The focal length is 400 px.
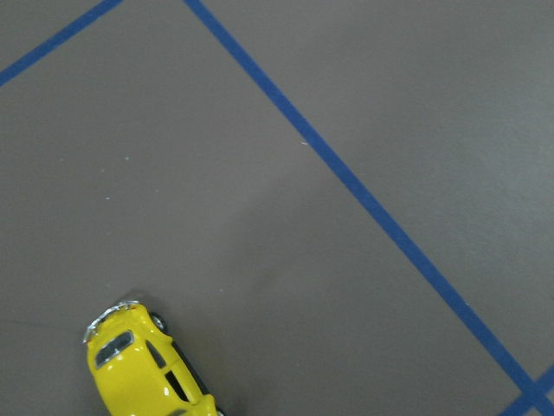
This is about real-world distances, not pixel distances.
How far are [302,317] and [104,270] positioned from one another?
137 mm

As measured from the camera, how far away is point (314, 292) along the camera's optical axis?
26.5 cm

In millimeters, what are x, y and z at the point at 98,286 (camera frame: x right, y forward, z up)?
(-121, 269, -54)

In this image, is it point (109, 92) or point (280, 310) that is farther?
point (109, 92)

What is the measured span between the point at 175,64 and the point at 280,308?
0.193 m

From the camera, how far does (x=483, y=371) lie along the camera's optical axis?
25.4 cm

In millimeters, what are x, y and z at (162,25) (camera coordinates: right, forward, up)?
(-87, 303, 137)

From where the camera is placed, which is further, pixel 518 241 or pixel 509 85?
pixel 509 85

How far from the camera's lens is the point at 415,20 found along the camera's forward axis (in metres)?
0.301

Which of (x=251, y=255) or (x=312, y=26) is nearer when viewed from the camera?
(x=251, y=255)

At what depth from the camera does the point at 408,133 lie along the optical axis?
0.934 feet

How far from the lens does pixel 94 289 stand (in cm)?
26.9

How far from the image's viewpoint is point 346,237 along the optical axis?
0.889 ft

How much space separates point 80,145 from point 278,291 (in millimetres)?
176

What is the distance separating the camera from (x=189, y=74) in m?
0.295

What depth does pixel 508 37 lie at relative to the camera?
0.297m

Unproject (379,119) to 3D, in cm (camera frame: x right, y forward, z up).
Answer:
(7.4, 28.7, 6.3)

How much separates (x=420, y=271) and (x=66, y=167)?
25.6 cm

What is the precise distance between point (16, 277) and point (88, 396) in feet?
0.308

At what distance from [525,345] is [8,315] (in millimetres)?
342

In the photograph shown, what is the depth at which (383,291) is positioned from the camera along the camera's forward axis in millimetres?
264
